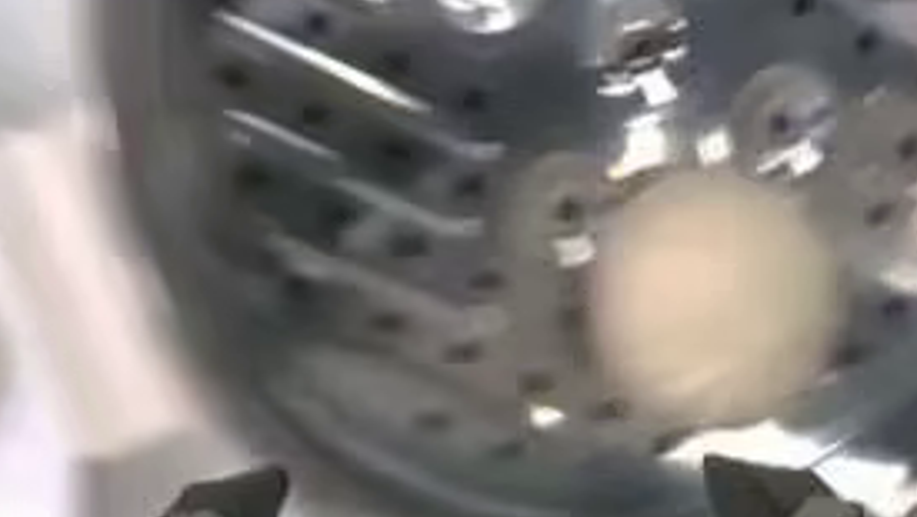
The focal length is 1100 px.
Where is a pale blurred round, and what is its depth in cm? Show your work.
Position in the image: (705, 291)
Edge pixels: (704, 170), (724, 423)
Apparent span = √((724 - 704)² + (423 - 170)²) = 254 px
Physical span ≈ 7.1 cm
Distance from the camera = focal length × physical span / apparent span = 1100 × 7.1 / 254 = 30.7 cm
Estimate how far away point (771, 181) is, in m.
0.339
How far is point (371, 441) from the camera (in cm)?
32.6
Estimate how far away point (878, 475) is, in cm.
30.7
